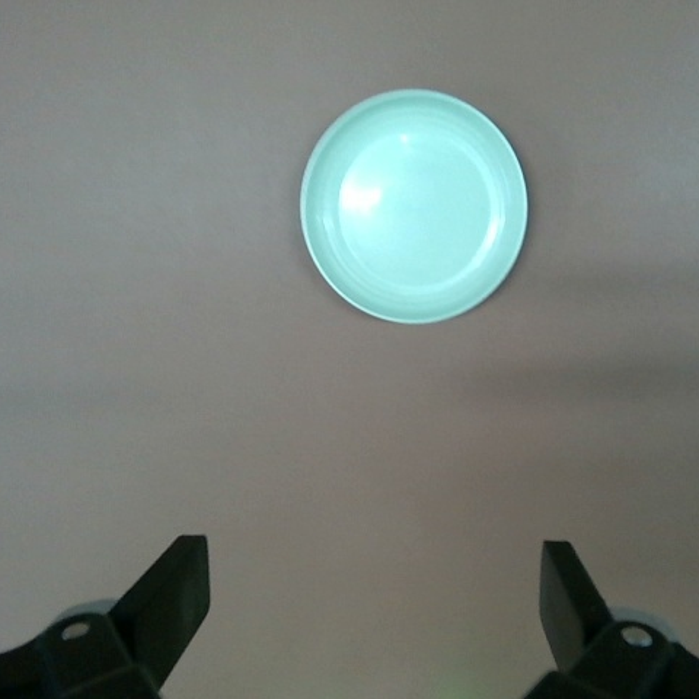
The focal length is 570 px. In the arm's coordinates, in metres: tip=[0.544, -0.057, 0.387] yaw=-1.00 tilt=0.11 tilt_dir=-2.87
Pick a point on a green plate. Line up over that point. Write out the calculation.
Green plate: pixel (414, 204)
Where the gripper would land: (413, 341)
Gap right in the picture: about 0.004 m
Gap up in the picture: about 0.128 m
Picture right, in the arm's axes = (cos(yaw), sin(yaw)) = (cos(-1.00), sin(-1.00)) = (0.540, -0.841)
Picture up, in the arm's axes = (-sin(yaw), cos(yaw)) = (0.841, 0.540)
Move = gap right * picture right + gap up * picture up = 0.004 * (0.540, -0.841) + 0.128 * (0.841, 0.540) = (0.110, 0.066) m
New position = tip + move = (0.544, -0.057) + (0.110, 0.066) = (0.654, 0.009) m
Length of the move = sqrt(0.110^2 + 0.066^2) = 0.128 m
Lined up already (within 0.02 m)? 0.128 >= 0.02, so no
